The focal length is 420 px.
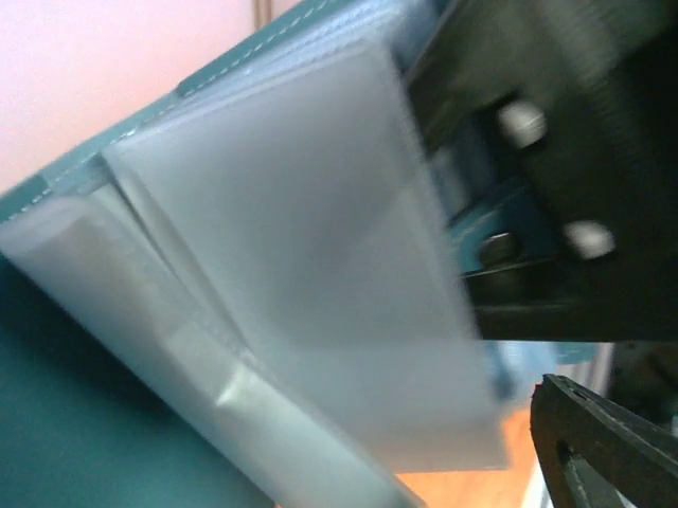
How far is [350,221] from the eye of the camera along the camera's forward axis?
0.246 ft

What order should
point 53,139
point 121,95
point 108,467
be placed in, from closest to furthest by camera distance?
1. point 108,467
2. point 53,139
3. point 121,95

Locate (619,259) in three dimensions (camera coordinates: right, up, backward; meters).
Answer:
(0.045, -0.001, -0.065)

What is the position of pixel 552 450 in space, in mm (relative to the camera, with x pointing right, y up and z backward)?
(46, -42, -86)

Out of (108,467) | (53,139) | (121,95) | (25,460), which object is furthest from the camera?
(121,95)

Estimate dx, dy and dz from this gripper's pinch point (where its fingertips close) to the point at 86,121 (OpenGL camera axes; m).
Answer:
(-0.359, 0.220, -0.495)

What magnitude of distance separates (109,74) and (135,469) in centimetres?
64.9

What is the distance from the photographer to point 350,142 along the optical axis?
6.8cm

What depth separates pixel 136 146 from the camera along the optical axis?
76 millimetres

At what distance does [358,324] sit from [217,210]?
3.7cm

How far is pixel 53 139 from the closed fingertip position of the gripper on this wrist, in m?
0.634

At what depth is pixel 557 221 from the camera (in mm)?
66

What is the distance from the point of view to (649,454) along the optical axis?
0.062m

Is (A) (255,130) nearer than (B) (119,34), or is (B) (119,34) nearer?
(A) (255,130)

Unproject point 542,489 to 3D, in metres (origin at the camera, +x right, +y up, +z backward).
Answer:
(0.201, -0.232, -0.398)

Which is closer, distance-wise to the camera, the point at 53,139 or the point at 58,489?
the point at 58,489

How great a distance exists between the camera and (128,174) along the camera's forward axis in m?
0.080

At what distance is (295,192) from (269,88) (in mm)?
18

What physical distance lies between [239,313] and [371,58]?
6.0cm

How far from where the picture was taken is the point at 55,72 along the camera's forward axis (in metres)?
0.526

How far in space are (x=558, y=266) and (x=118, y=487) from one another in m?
0.097

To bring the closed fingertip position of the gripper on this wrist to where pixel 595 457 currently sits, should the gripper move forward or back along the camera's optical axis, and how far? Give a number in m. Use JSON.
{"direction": "back", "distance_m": 0.023}

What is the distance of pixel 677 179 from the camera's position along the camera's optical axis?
56 mm

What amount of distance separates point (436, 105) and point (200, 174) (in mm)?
43

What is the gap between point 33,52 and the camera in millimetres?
495

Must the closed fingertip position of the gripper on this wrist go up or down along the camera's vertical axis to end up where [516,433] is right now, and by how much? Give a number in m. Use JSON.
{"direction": "down", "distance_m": 0.158}
